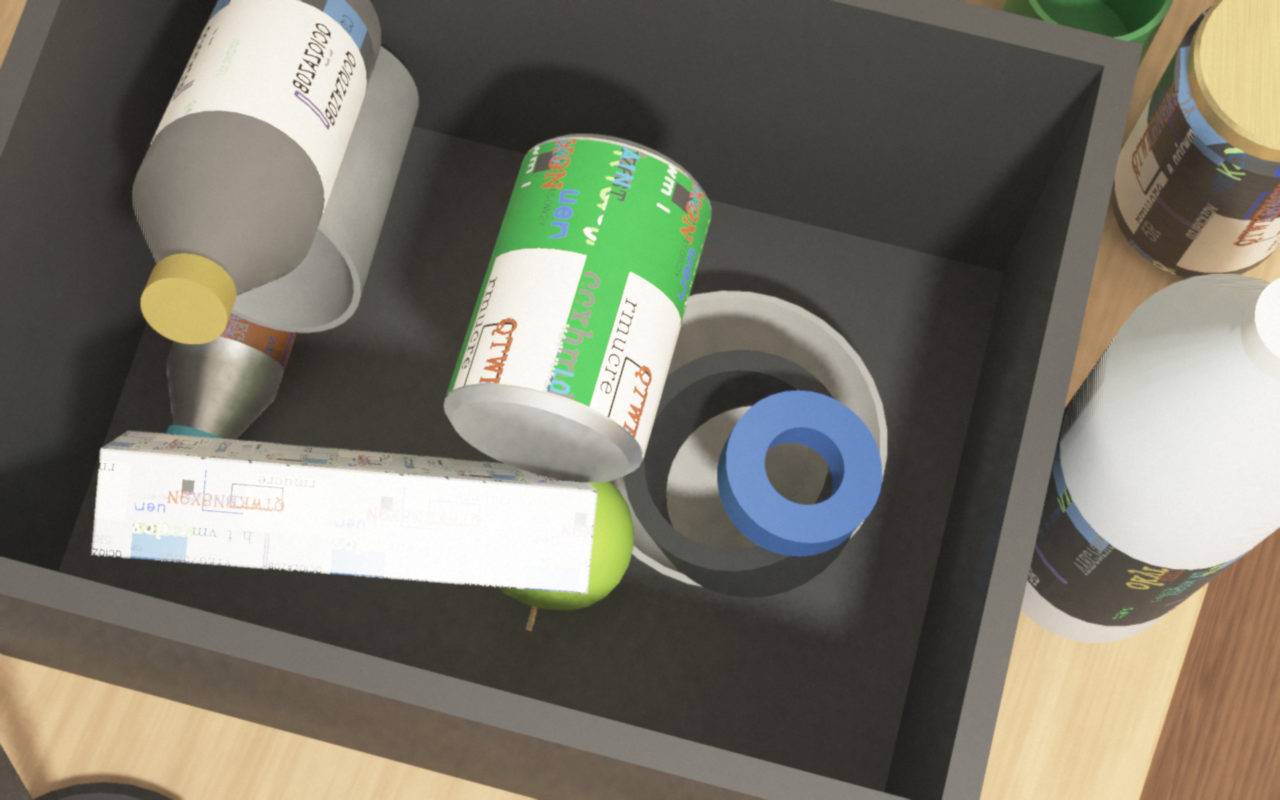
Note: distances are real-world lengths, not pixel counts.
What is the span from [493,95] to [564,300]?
22.9 centimetres

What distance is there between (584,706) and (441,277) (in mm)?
210

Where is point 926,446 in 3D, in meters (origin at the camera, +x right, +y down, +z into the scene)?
(0.130, 0.021, 0.944)

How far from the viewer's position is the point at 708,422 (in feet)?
3.092

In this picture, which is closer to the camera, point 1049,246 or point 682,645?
point 1049,246

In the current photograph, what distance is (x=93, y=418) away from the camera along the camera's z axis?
3.019ft

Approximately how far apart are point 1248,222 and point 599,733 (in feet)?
1.280

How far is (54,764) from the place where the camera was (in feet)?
2.967

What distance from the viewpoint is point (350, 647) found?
91.6 cm

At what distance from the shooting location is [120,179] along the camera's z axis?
87.7cm

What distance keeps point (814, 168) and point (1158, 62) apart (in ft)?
0.669

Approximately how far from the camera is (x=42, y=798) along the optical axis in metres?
0.885

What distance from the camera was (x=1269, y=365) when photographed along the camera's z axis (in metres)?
0.641

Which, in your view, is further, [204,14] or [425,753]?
[204,14]

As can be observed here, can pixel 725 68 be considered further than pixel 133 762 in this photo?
No

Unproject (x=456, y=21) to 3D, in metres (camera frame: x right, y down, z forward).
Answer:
(-0.076, -0.157, 0.868)

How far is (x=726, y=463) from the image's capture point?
80.8 cm

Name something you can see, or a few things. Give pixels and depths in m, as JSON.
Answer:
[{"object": "box", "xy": [341, 512], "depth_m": 0.733}, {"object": "bottle", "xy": [249, 154], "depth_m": 0.732}]
